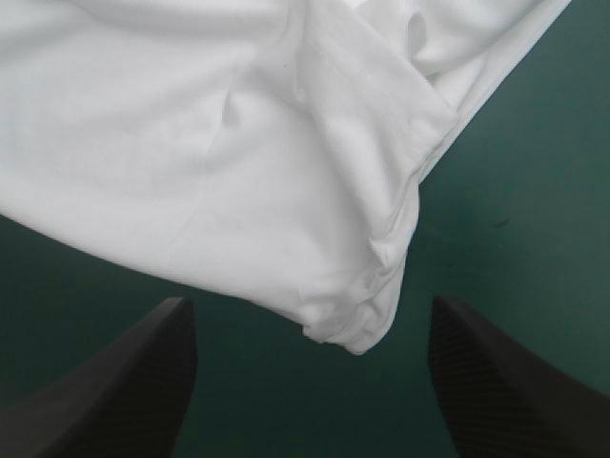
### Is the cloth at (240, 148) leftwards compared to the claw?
Yes

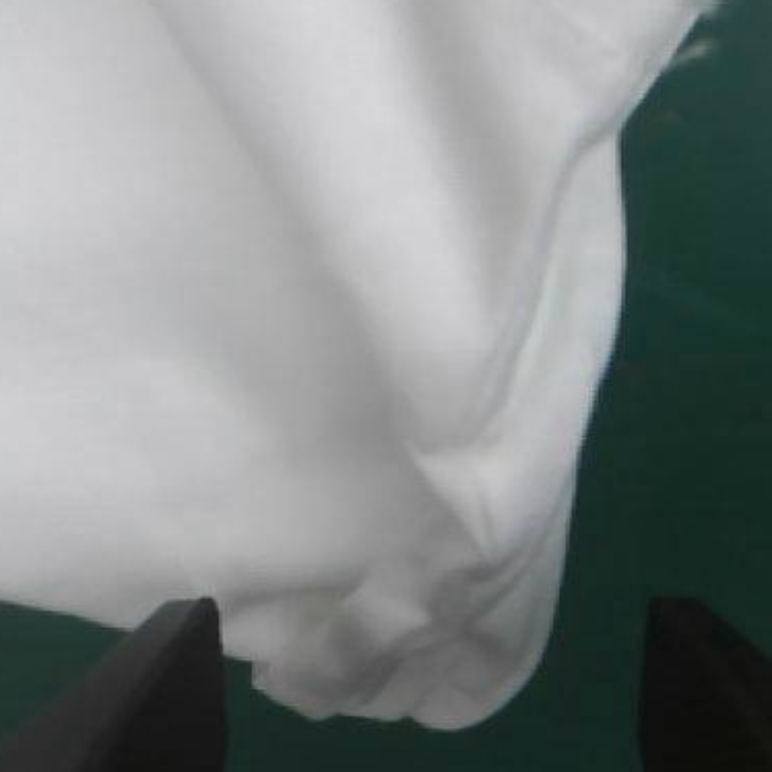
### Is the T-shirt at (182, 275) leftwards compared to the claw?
Yes

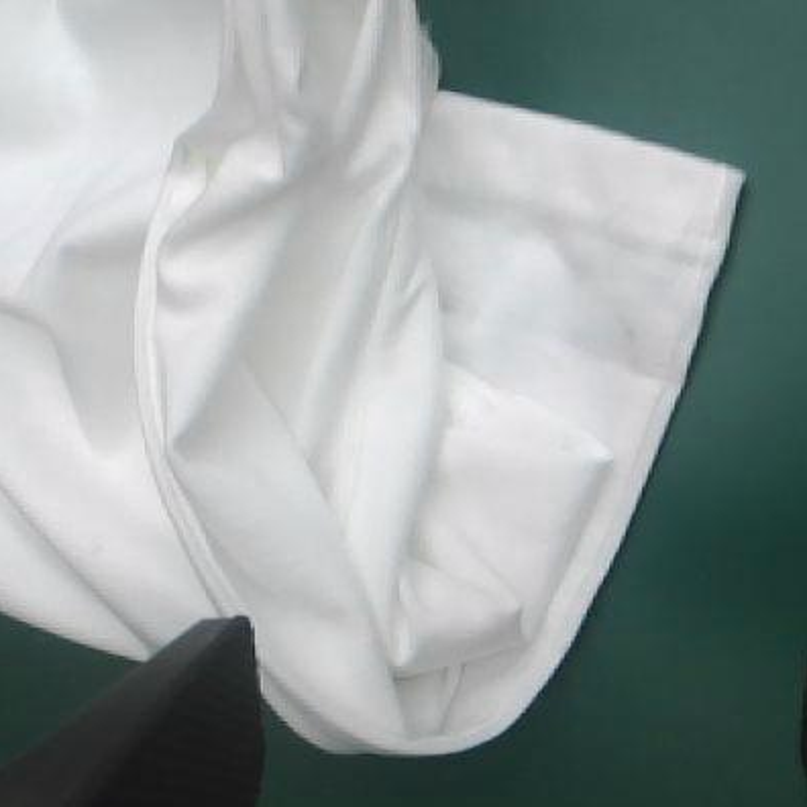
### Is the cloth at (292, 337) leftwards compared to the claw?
Yes

